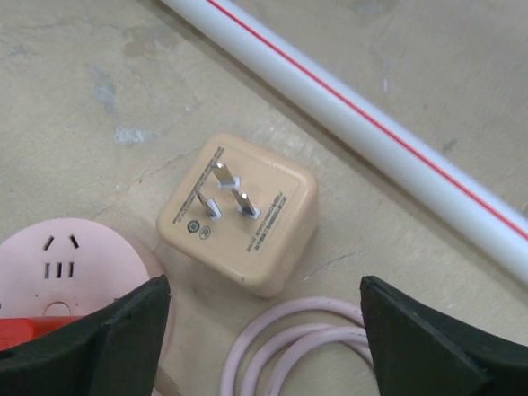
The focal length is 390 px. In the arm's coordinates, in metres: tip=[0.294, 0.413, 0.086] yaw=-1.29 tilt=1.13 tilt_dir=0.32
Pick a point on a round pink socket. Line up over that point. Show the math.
Round pink socket: pixel (66, 265)
Spot straight below the gripper: (270, 297)
Error right in the image ≈ -0.104 m
Error up in the image ≈ 0.018 m
Image right, in the arm's axes = (cos(yaw), sin(yaw)) = (cos(-1.29), sin(-1.29)) = (0.277, -0.961)
Image up, in the arm's axes = (-sin(yaw), cos(yaw)) = (0.961, 0.277)
Move = error right × image right + error up × image up = -0.104 × (0.277, -0.961) + 0.018 × (0.961, 0.277) = (-0.012, 0.105) m
Target = tip + move = (0.294, 0.413) + (-0.012, 0.105) = (0.282, 0.518) m
Distance to move = √((-0.012)² + 0.105²) = 0.106 m
Lined up before the move (within 0.02 m)? 0.106 ≥ 0.02, so no
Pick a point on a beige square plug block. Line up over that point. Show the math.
Beige square plug block: pixel (238, 217)
Spot straight below the gripper: (270, 297)
Error right in the image ≈ -0.012 m
Error up in the image ≈ 0.031 m
Image right, in the arm's axes = (cos(yaw), sin(yaw)) = (cos(-1.29), sin(-1.29)) = (0.277, -0.961)
Image up, in the arm's axes = (-sin(yaw), cos(yaw)) = (0.961, 0.277)
Move = error right × image right + error up × image up = -0.012 × (0.277, -0.961) + 0.031 × (0.961, 0.277) = (0.026, 0.020) m
Target = tip + move = (0.294, 0.413) + (0.026, 0.020) = (0.320, 0.433) m
Distance to move = √(0.026² + 0.020²) = 0.033 m
Lined up before the move (within 0.02 m)? 0.033 ≥ 0.02, so no
